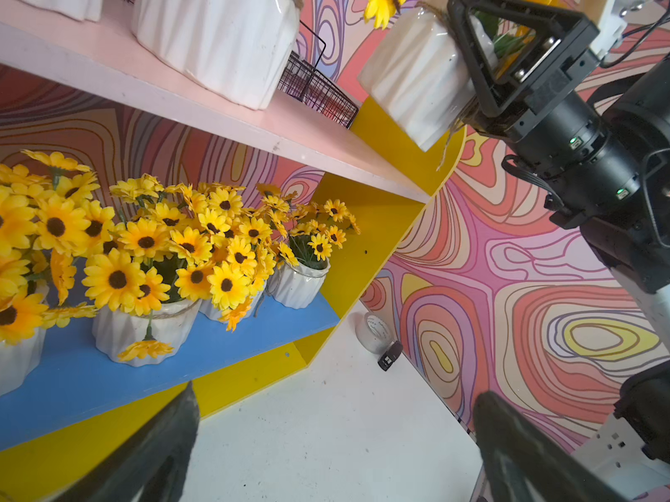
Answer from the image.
jaw tips to the blue board near 77,385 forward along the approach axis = 10.7 centimetres
gap fingertips the white ribbed sunflower pot near 119,328 = 25.5 centimetres
the blue board near 77,385 side relative to gripper (left/right) = Left
